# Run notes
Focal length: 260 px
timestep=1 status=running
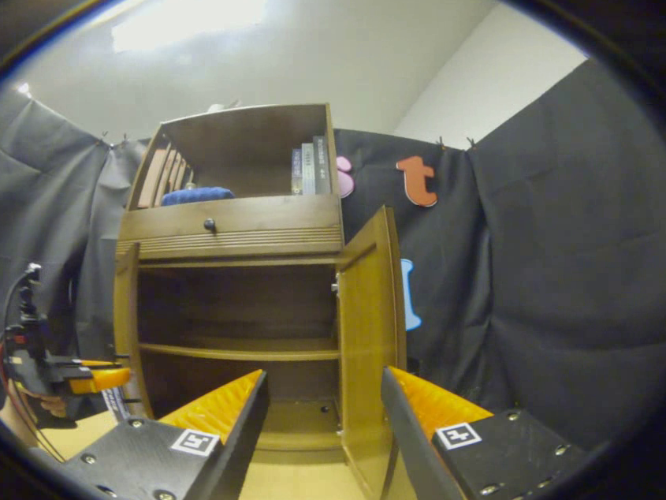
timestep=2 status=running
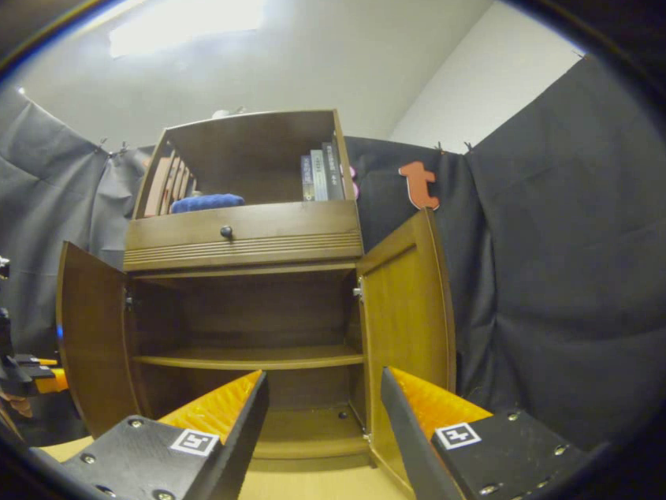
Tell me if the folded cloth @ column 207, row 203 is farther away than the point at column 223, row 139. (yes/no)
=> No
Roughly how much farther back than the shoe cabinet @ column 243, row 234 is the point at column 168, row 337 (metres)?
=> 0.081 m
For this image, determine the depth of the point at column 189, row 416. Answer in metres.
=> 0.076 m
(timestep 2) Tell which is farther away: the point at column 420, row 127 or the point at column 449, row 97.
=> The point at column 420, row 127
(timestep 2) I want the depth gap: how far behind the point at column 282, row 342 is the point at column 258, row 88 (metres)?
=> 0.964 m
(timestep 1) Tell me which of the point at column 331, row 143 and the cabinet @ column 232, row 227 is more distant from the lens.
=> The point at column 331, row 143
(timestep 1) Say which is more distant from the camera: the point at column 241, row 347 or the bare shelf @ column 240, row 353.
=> The point at column 241, row 347
